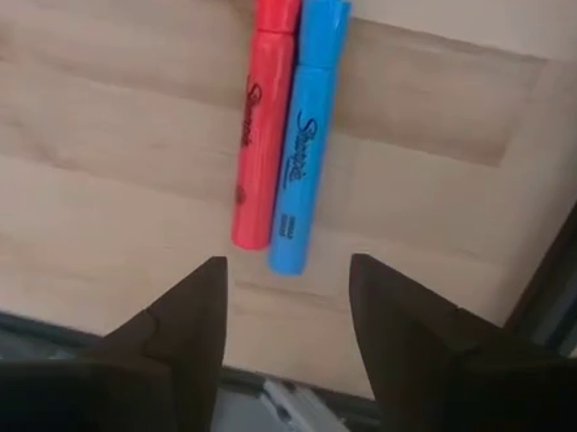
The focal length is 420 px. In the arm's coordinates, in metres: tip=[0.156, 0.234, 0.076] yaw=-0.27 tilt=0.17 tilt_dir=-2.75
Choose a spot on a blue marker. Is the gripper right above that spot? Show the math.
Blue marker: at (306, 139)
Where the gripper would land: (304, 169)
Offset right in the image: about 0.000 m
Offset up in the image: about 0.011 m
Image right, in the arm's axes = (cos(yaw), sin(yaw)) = (cos(-0.27), sin(-0.27)) = (0.964, -0.267)
Image up, in the arm's axes = (-sin(yaw), cos(yaw)) = (0.267, 0.964)
Move = offset right * image right + offset up * image up = 0.000 * (0.964, -0.267) + 0.011 * (0.267, 0.964) = (0.003, 0.011) m
Target = tip + move = (0.156, 0.234) + (0.003, 0.011) = (0.159, 0.245) m
Length of the move = sqrt(0.003^2 + 0.011^2) = 0.011 m
Lined up (within 0.02 m)? 0.011 < 0.02, so yes
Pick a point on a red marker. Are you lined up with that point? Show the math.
Red marker: at (265, 107)
Where the gripper would land: (304, 169)
Offset right in the image: about -0.017 m
Offset up in the image: about 0.023 m
Image right, in the arm's axes = (cos(yaw), sin(yaw)) = (cos(-0.27), sin(-0.27)) = (0.964, -0.267)
Image up, in the arm's axes = (-sin(yaw), cos(yaw)) = (0.267, 0.964)
Move = offset right * image right + offset up * image up = -0.017 * (0.964, -0.267) + 0.023 * (0.267, 0.964) = (-0.010, 0.027) m
Target = tip + move = (0.156, 0.234) + (-0.010, 0.027) = (0.146, 0.261) m
Length of the move = sqrt((-0.010)^2 + 0.027^2) = 0.029 m
Lined up (within 0.02 m)? 0.029 >= 0.02, so no
